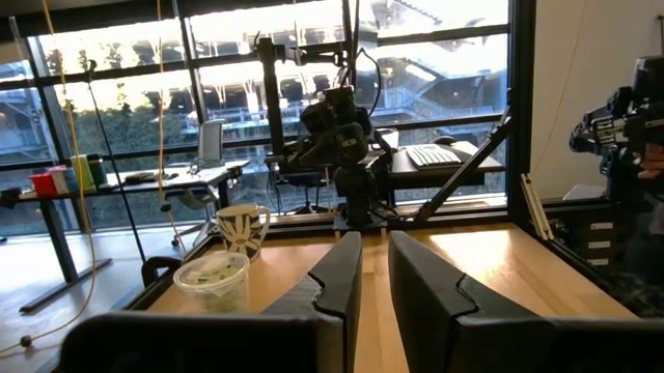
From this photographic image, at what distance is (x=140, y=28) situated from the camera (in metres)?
3.25

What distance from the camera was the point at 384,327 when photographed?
17.75 inches

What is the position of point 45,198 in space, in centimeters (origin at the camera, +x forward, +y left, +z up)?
(203.9, 178.1, -5.2)

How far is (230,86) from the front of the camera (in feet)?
10.91

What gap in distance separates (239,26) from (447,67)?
6.705 ft

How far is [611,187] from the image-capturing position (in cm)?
74.3

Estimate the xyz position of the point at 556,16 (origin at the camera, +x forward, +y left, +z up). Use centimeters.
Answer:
(170.7, -114.3, 89.7)

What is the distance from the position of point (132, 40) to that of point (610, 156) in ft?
12.78

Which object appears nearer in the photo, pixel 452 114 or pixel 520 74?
pixel 520 74

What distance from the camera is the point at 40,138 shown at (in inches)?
133.85

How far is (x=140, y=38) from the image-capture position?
128.62 inches

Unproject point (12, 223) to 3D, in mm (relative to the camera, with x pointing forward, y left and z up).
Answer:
(3519, 3409, -354)

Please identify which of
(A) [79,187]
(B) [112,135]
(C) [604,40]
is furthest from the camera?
(B) [112,135]

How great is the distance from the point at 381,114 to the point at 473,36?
1076 millimetres

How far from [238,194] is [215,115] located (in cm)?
85.0

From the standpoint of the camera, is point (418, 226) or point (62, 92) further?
point (62, 92)

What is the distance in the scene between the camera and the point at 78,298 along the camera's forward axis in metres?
2.35

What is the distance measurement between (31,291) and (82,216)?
96.1 cm

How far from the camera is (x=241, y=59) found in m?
3.30

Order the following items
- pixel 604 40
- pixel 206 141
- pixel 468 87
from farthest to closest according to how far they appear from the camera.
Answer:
pixel 468 87, pixel 206 141, pixel 604 40

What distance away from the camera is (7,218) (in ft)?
11.53

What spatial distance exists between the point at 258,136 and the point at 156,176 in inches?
52.71

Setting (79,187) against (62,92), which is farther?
(62,92)
